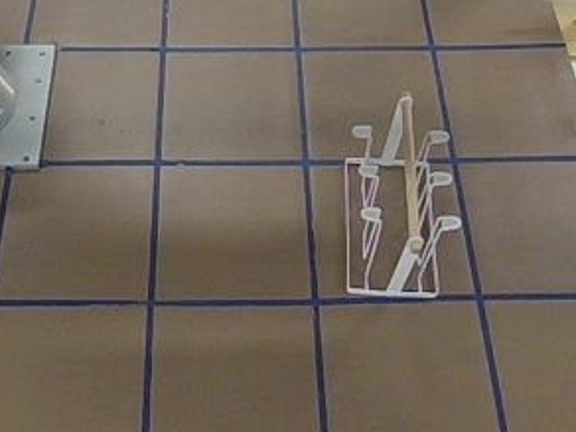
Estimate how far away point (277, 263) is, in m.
1.09
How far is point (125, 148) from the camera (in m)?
1.19
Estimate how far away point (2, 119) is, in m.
1.20
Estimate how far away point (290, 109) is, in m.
1.23
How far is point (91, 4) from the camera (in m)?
1.35
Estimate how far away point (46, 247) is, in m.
1.11
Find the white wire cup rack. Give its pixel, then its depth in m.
(393, 229), 1.114 m
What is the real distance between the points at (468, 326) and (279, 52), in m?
0.57
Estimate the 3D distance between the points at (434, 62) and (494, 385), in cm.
56.8
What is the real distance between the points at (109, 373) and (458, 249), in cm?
54.7
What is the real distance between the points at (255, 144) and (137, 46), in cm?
29.9
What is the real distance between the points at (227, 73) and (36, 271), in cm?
47.0
